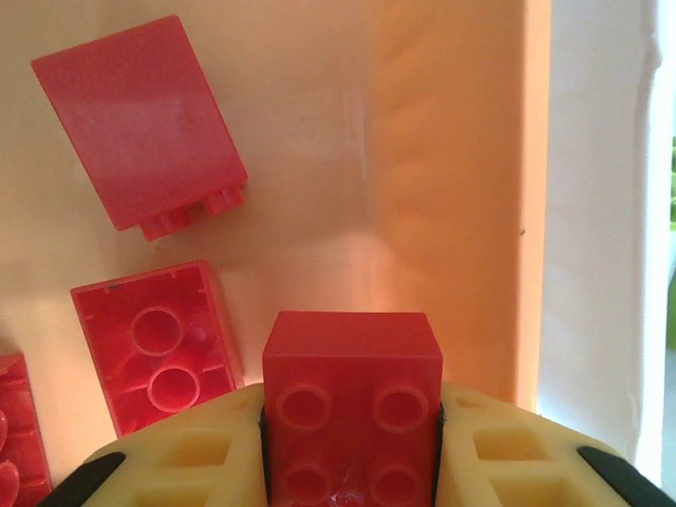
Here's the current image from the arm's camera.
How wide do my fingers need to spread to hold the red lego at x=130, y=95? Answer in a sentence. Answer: It measures about 0.032 metres.
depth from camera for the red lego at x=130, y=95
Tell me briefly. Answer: Estimated at 0.089 metres.
